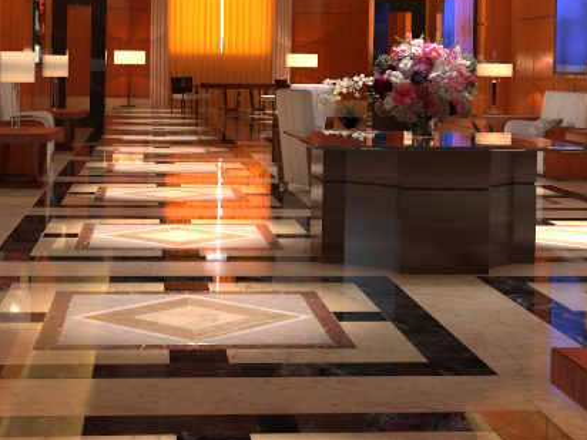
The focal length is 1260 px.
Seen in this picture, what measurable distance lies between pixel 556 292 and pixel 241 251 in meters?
2.14

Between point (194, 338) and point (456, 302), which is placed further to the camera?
point (456, 302)

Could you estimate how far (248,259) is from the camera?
774 cm

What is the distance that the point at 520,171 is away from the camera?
772 cm

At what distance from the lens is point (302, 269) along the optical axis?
740 cm

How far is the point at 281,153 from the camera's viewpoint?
40.1 feet

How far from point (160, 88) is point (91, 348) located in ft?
96.3

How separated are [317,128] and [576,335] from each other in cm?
683

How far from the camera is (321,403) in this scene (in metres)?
4.52

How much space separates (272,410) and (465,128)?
16041 millimetres

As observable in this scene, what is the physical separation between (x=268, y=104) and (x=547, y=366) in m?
29.9

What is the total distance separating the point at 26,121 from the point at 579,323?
792 cm

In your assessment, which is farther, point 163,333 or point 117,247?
point 117,247

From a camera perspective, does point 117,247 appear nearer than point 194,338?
No

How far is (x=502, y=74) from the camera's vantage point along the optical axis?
624 inches

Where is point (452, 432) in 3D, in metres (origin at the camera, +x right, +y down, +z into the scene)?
(0.52, 0.68, 4.22)

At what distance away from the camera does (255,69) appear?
34.5m

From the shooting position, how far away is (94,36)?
22.7 metres

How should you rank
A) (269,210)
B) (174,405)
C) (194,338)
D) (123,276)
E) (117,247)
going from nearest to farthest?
(174,405) < (194,338) < (123,276) < (117,247) < (269,210)

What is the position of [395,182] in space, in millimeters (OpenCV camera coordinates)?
(593, -219, 7383)

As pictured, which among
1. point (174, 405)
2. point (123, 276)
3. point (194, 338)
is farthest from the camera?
point (123, 276)

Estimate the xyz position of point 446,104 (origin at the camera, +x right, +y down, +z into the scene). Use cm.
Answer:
(94, -71, 770)

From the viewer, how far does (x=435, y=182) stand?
286 inches
